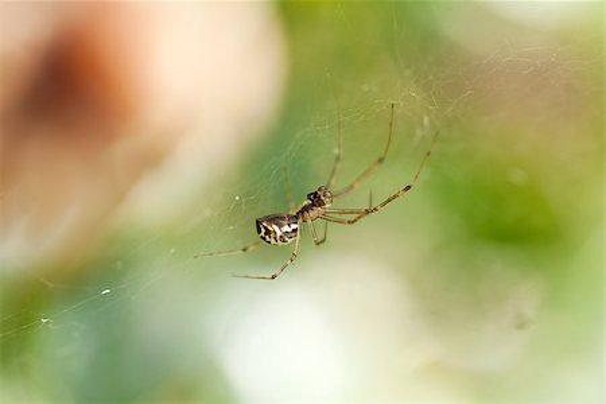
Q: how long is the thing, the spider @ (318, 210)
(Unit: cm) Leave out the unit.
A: 1.7
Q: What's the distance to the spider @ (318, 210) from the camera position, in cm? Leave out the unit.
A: 7.2
